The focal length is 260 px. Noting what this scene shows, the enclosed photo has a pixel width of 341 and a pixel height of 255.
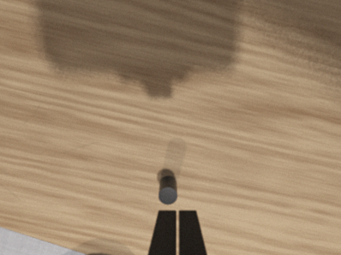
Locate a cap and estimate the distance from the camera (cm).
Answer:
(168, 190), 23.9 cm

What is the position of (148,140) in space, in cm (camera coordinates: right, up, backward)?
(-2.1, -1.3, -25.5)

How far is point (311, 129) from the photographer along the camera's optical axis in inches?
9.91

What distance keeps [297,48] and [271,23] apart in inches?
1.34

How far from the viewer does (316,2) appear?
0.225 metres

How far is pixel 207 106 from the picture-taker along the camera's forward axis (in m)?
0.247

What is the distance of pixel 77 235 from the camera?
281 millimetres

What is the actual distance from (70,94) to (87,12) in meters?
0.074

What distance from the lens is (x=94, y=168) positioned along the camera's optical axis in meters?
0.262

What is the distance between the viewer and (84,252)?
28.6cm

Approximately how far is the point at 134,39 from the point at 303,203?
0.239m

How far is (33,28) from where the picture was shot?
0.231 meters

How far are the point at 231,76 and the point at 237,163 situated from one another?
0.088 m

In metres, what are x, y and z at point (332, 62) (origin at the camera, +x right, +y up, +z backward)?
(0.149, 0.060, -0.237)

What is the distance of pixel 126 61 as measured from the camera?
0.237 metres
